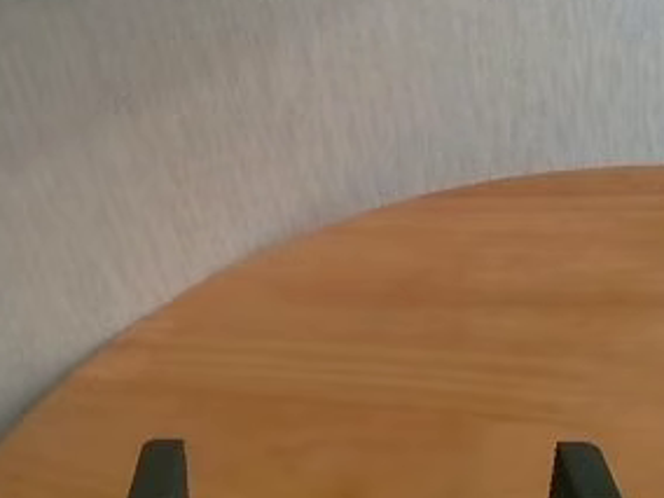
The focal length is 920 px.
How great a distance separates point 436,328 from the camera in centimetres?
48.2

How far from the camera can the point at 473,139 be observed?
27.49 inches

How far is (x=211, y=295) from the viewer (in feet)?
1.83

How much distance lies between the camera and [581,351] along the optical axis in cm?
44.1

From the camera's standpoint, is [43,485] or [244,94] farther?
[244,94]

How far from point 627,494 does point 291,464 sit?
5.75 inches

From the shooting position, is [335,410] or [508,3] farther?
[508,3]

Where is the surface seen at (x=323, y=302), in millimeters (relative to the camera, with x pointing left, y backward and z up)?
(5, -524, -30)

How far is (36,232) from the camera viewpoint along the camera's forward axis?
1.624 ft

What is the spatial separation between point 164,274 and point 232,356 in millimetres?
84

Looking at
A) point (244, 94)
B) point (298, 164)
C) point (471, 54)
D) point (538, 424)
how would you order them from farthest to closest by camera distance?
1. point (471, 54)
2. point (298, 164)
3. point (244, 94)
4. point (538, 424)

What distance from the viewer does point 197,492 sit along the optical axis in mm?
417

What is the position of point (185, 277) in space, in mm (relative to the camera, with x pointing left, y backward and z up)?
(90, -566, -17)

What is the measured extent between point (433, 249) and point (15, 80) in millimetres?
252

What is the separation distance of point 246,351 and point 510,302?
144mm

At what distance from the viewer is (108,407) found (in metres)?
0.49

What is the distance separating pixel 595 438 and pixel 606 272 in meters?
0.12

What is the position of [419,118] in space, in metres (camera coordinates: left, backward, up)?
(-0.062, -0.655, 0.093)

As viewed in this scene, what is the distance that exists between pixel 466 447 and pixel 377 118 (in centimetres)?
28.8

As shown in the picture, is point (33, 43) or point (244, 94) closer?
point (33, 43)

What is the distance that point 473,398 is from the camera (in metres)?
0.43

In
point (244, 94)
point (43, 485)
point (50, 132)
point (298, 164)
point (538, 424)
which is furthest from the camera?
point (298, 164)

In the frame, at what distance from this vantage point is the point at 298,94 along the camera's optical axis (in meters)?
0.58
